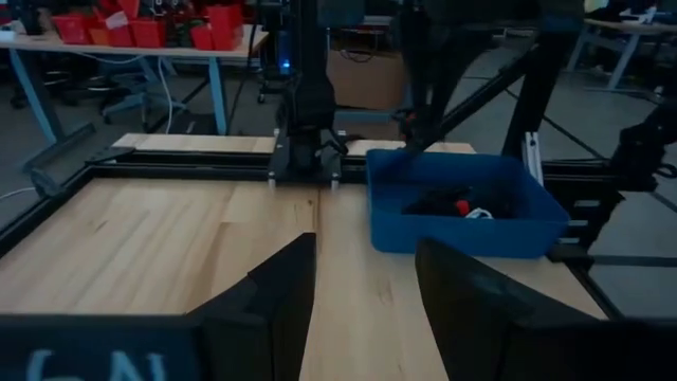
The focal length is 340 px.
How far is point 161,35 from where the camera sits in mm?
1806

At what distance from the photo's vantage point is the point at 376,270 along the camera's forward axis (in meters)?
0.432

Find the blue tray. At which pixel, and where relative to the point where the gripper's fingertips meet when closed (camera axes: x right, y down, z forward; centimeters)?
(394, 229), offset (5.7, 2.6, 32.6)

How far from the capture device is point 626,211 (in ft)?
6.976

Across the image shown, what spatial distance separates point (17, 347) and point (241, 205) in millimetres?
518

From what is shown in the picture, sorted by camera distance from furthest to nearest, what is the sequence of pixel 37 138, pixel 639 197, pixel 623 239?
1. pixel 37 138
2. pixel 639 197
3. pixel 623 239

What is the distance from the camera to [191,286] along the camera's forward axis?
0.397 m

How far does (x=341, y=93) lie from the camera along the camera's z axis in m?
2.165

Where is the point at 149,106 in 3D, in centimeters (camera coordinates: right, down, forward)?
(-171.9, -78.4, 305.8)

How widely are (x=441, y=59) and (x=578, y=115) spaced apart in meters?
3.959

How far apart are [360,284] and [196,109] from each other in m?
3.000

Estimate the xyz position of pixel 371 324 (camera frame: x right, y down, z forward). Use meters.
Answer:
(0.033, 0.139, 0.364)

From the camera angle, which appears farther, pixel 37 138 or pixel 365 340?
pixel 37 138

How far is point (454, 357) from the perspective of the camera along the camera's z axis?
80 mm

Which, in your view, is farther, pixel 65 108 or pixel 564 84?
pixel 564 84

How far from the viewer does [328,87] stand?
1.711 feet

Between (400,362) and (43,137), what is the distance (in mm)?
3347

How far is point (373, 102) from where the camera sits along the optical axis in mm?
2179
